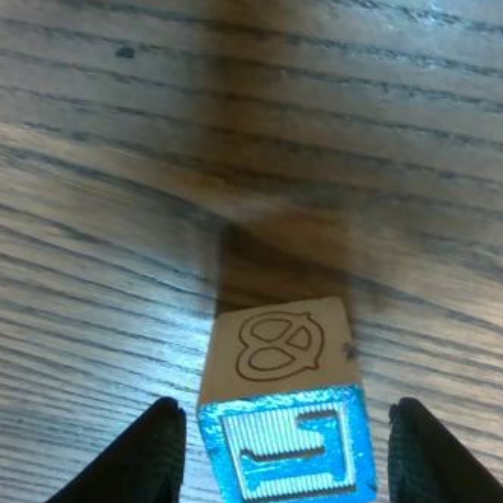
Tell me how far into the scene the block sits, measured from the camera. -> 0.089 meters.
In tool terms, how much left/right and up/down until the tool tip points at the block? -> 0.002 meters to the right, then 0.005 meters up.
